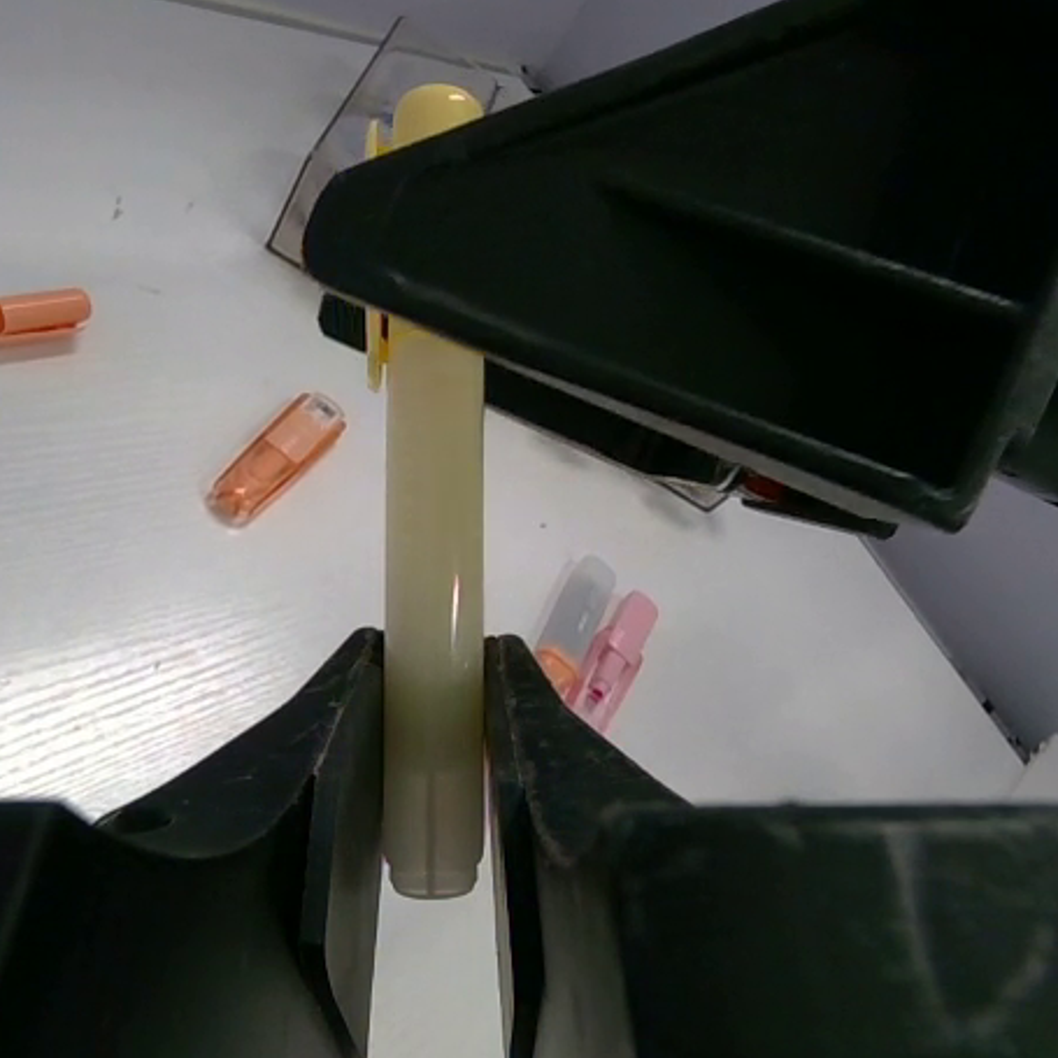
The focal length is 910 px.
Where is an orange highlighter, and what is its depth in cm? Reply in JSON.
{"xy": [305, 431], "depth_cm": 41.4}
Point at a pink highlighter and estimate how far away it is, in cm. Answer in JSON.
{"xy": [615, 659], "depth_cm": 44.6}
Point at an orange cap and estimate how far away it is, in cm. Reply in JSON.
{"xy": [31, 315], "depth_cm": 36.2}
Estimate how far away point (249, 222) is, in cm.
49.4
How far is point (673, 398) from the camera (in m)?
0.103
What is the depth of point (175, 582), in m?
0.353
